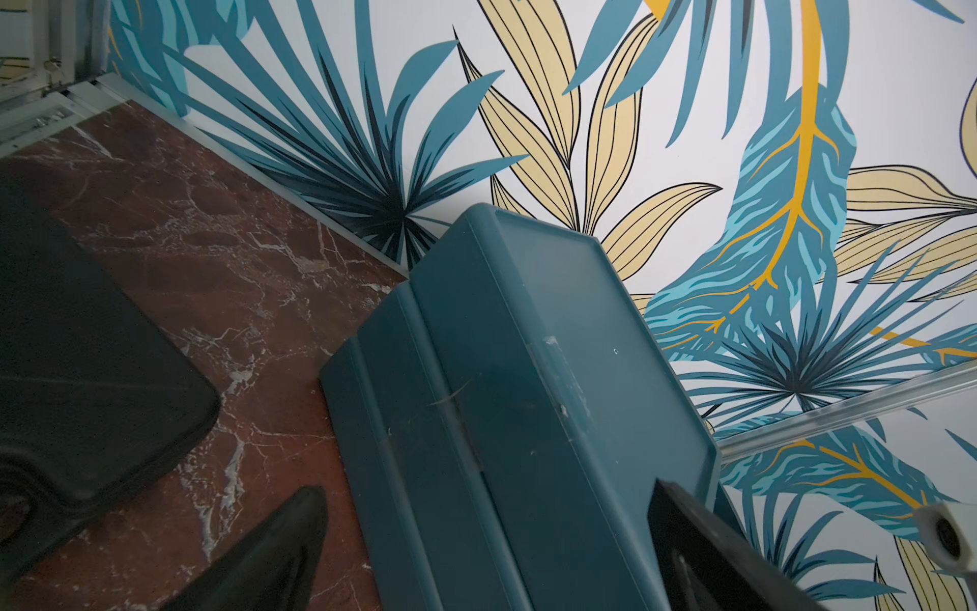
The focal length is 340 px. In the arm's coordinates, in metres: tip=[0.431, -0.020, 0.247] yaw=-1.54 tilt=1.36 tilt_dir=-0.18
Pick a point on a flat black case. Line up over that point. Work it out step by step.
Flat black case: pixel (89, 370)
Spot straight below the gripper: (230, 600)
Error right in the image ≈ -0.117 m
Error up in the image ≈ 0.069 m
Image right, in the arm's axes = (cos(yaw), sin(yaw)) = (cos(-1.54), sin(-1.54)) = (0.031, -1.000)
Image up, in the arm's axes = (-sin(yaw), cos(yaw)) = (1.000, 0.031)
Move = error right · image right + error up · image up = -0.117 · (0.031, -1.000) + 0.069 · (1.000, 0.031) = (0.065, 0.119) m
Goal = tip + move = (0.431, -0.020) + (0.065, 0.119) = (0.496, 0.099) m
Length of the move = √(0.065² + 0.119²) = 0.136 m
Lined up before moving (within 0.02 m)? 0.136 ≥ 0.02, so no
